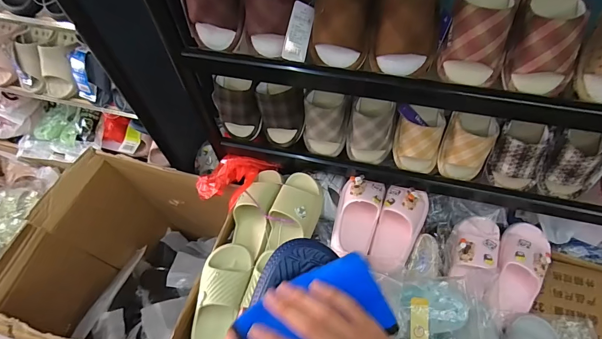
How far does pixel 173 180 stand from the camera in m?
1.119

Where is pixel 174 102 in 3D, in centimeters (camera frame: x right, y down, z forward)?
(-36.3, -19.1, 99.3)

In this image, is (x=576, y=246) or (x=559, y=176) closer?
(x=559, y=176)

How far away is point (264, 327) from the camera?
32.1 cm

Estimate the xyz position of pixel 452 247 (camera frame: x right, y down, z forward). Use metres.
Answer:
(0.344, 0.176, 0.770)

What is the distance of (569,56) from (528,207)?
0.446m

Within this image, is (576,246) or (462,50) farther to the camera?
(576,246)

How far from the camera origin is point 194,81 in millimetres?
692

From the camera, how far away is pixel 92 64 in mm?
868

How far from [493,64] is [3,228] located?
1396mm

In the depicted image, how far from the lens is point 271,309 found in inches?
13.04

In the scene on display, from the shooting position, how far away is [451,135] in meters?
0.716

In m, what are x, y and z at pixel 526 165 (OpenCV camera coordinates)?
(0.449, -0.008, 0.672)

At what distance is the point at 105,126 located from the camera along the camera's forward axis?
1.130 m

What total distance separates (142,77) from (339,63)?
53.9 cm

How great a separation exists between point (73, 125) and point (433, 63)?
1.180m

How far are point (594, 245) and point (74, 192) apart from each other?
4.395ft

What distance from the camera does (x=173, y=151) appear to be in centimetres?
104.9

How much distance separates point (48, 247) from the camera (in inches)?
36.26

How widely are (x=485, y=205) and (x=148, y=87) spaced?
0.892m

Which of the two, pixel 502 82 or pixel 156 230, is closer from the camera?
pixel 502 82

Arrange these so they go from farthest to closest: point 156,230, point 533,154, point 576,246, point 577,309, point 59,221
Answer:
point 156,230 > point 59,221 > point 576,246 > point 577,309 > point 533,154

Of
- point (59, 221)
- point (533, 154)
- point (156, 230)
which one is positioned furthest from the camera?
point (156, 230)
